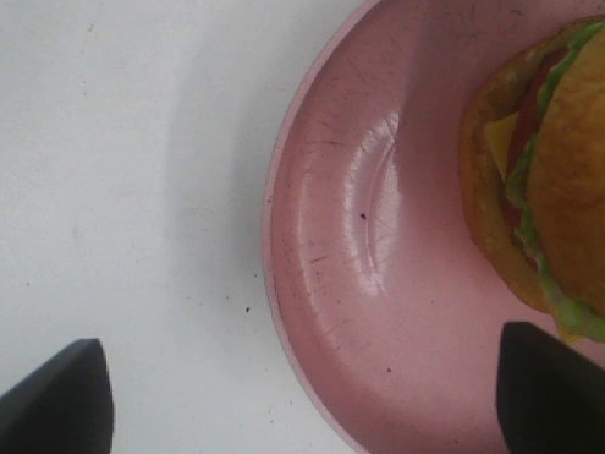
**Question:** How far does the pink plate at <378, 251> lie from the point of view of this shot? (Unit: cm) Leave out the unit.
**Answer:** 23.4

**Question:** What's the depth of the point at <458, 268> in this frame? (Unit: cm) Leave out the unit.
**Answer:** 24.1

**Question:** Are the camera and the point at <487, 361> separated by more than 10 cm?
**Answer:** yes

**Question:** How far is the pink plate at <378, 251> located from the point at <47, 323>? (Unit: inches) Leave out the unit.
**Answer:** 4.9

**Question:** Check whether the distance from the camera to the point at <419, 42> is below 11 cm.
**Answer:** no

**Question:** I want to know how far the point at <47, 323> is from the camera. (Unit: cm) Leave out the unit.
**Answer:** 22.4

